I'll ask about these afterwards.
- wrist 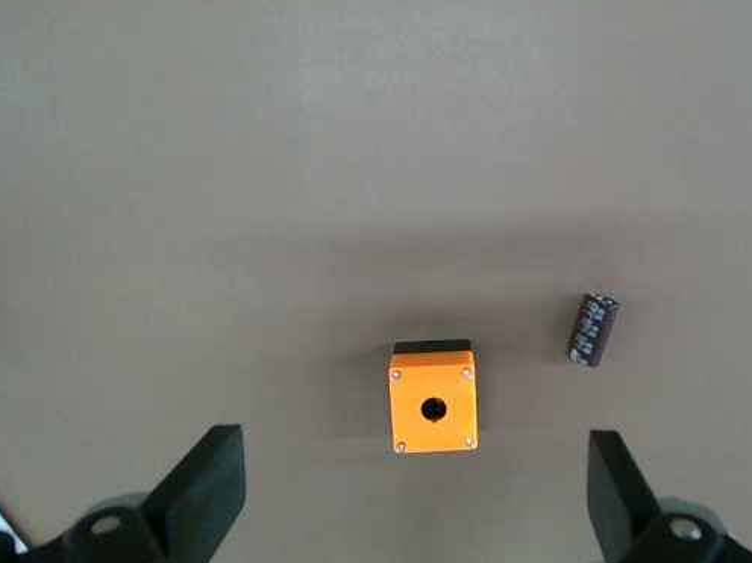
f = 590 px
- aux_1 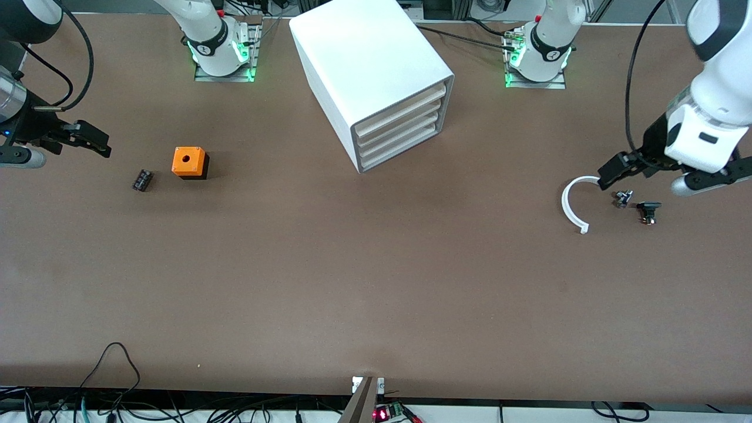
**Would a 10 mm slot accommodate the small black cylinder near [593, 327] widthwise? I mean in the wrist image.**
Nope

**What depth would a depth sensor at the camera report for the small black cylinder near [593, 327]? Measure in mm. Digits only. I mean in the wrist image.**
533

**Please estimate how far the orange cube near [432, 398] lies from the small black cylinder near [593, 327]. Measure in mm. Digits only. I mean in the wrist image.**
158

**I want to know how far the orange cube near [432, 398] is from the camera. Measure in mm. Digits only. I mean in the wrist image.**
509

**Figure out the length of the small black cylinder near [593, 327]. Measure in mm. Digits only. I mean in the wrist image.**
67

